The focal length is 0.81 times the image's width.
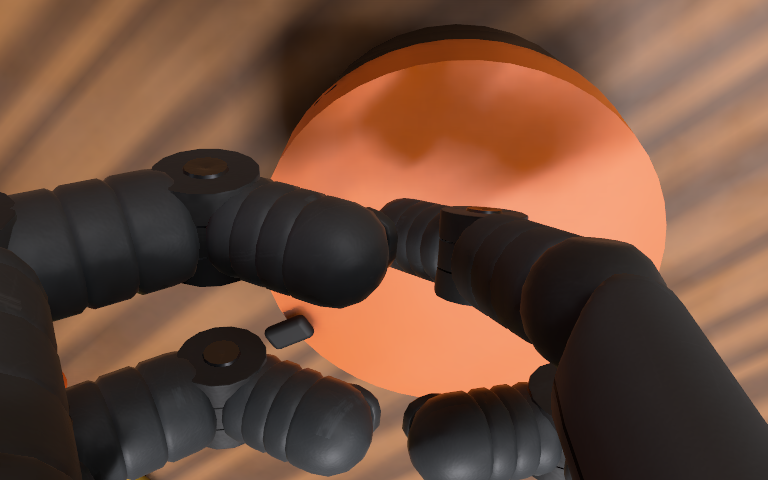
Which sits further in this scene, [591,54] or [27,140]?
[27,140]

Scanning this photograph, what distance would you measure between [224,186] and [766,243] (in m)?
0.203

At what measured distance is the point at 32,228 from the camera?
0.078 metres

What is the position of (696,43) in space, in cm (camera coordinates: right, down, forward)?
(9.2, -5.8, 18.4)

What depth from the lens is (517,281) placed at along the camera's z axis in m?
0.088

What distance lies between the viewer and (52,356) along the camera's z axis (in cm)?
6.6

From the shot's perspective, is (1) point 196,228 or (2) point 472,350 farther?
(2) point 472,350

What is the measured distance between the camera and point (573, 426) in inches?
2.52

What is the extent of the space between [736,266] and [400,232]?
15.9cm

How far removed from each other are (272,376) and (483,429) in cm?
3.7

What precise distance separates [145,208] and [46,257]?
0.045 ft

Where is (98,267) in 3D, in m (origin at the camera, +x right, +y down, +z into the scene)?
(-0.037, 0.004, 0.081)

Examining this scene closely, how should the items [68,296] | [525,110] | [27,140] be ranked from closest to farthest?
[68,296] < [525,110] < [27,140]

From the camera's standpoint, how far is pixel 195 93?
0.658 ft

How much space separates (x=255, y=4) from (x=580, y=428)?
0.530 feet

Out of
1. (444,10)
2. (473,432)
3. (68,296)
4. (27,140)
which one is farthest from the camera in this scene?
(27,140)

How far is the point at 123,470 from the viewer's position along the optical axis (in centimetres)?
10.1

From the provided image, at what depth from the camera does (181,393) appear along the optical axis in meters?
0.105

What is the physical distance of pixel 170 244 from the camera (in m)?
0.086

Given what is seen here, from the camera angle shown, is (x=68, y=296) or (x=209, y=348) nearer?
(x=68, y=296)

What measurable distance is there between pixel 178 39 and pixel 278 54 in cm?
3.1

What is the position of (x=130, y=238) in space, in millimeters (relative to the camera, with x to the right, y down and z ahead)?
(-34, 0, 84)

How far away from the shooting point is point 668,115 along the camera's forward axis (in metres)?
0.196
